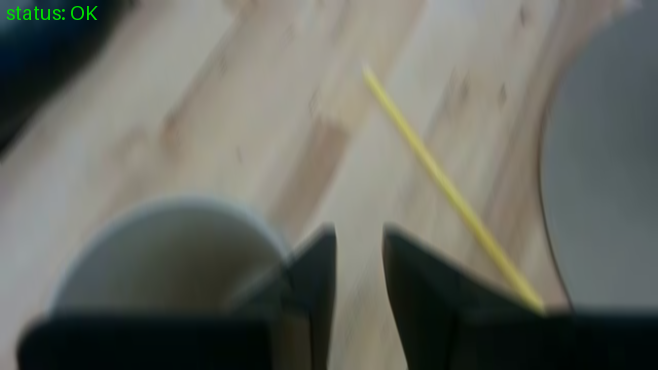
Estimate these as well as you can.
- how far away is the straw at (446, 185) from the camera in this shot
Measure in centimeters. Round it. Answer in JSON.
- {"result_cm": 22}
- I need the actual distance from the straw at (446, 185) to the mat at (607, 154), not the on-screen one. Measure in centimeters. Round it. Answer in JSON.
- {"result_cm": 11}
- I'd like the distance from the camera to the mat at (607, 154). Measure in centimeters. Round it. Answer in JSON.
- {"result_cm": 22}
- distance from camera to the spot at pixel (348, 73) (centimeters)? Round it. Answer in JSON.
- {"result_cm": 25}
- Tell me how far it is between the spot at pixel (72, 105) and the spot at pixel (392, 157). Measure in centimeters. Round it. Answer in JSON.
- {"result_cm": 25}
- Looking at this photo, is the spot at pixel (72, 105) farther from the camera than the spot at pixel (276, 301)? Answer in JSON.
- {"result": true}
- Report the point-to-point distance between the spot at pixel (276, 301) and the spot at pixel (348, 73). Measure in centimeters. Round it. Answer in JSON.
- {"result_cm": 22}
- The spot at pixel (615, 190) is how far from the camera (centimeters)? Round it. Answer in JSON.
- {"result_cm": 21}
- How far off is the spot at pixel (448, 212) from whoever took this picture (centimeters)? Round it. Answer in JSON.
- {"result_cm": 21}
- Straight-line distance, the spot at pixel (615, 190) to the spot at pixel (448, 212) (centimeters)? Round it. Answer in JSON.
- {"result_cm": 11}
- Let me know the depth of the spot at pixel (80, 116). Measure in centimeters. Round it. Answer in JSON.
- {"result_cm": 25}
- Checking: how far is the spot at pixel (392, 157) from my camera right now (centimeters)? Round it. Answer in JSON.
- {"result_cm": 23}
